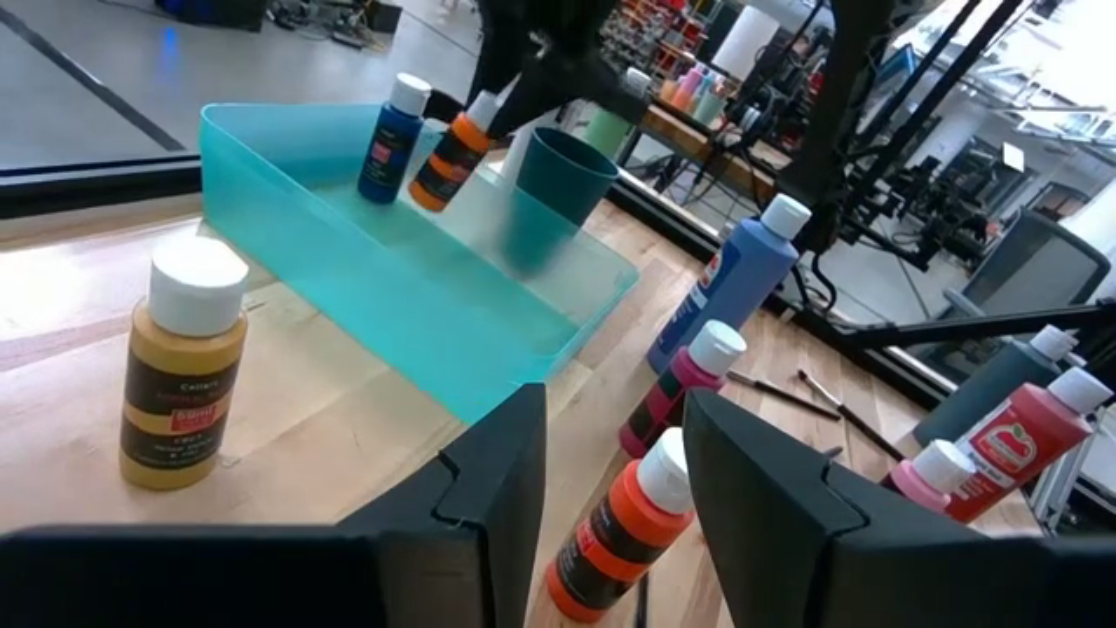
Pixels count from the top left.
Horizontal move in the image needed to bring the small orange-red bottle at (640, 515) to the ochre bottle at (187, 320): left.
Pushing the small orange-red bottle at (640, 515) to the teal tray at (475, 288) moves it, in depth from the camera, farther
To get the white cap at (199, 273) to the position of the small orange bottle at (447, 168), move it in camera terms 1 inch to the right, 4 inches up and 10 inches forward.
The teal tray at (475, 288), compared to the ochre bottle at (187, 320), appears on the right side in the image.
